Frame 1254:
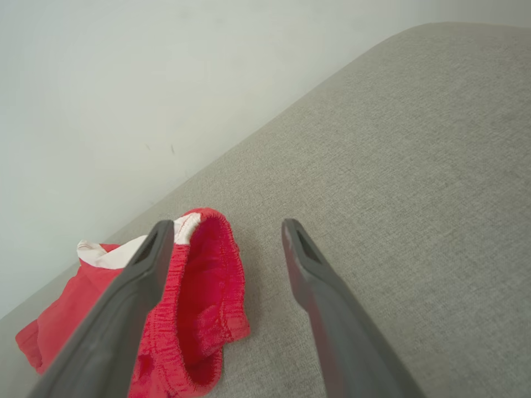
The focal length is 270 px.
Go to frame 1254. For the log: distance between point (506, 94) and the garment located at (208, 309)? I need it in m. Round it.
0.28 metres

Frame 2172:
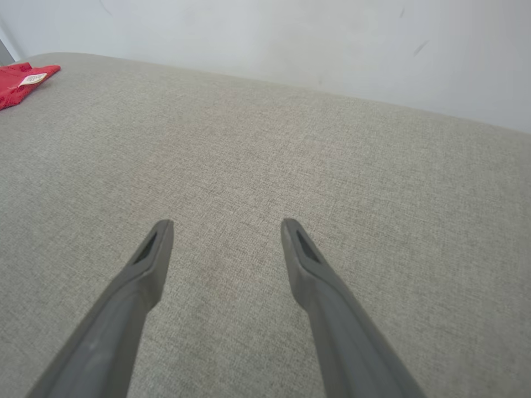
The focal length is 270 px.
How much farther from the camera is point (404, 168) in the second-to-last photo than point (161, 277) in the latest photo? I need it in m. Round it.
0.13 metres

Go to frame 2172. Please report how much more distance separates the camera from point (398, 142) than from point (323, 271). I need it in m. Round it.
0.13 metres

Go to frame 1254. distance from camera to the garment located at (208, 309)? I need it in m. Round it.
0.18 metres

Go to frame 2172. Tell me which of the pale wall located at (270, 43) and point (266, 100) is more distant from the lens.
the pale wall located at (270, 43)

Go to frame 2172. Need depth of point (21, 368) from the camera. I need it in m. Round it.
0.11 metres

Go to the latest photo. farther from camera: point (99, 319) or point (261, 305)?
point (261, 305)

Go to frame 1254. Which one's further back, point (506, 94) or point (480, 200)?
point (506, 94)

